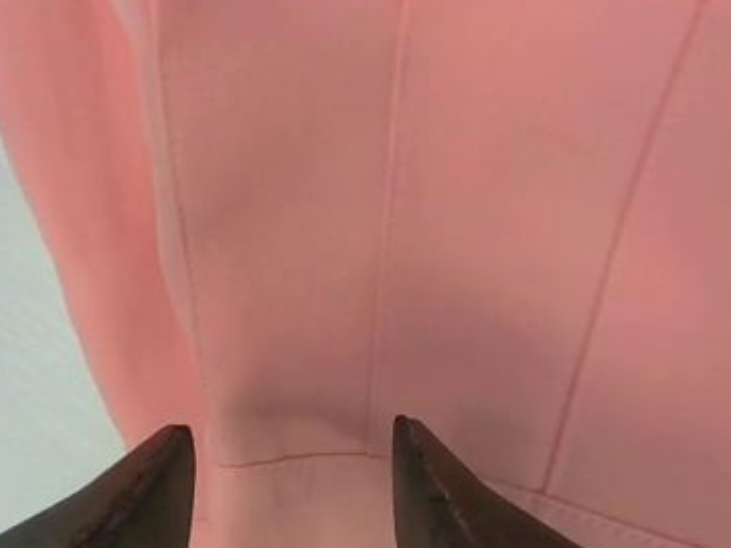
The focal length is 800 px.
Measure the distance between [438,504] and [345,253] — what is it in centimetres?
9.9

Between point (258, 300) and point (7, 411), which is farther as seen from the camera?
point (7, 411)

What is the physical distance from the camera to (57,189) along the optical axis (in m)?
0.205

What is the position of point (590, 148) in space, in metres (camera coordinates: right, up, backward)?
(0.048, 0.027, -0.180)

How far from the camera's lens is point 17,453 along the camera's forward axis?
9.61 inches

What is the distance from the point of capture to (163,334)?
0.203 m

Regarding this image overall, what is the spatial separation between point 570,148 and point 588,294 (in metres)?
0.032

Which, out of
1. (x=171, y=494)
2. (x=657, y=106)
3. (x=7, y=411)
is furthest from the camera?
(x=7, y=411)

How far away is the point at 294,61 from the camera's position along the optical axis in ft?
0.586

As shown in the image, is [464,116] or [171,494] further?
[464,116]

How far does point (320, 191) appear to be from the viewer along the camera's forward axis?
189 millimetres

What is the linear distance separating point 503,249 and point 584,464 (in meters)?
0.053

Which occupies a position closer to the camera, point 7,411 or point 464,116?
point 464,116

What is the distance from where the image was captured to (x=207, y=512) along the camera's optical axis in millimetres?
213

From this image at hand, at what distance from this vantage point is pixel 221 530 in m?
0.214

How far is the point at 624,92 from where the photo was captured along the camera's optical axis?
17.5 cm

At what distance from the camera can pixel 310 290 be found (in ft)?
0.642

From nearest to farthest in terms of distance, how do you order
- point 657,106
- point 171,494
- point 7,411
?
point 171,494
point 657,106
point 7,411

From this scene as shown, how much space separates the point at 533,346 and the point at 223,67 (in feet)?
0.306

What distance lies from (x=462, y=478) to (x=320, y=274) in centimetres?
9.0

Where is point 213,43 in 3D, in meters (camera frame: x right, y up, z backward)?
(-0.032, 0.049, -0.174)

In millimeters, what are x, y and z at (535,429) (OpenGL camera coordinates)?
(40, -37, -192)

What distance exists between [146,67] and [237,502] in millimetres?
111
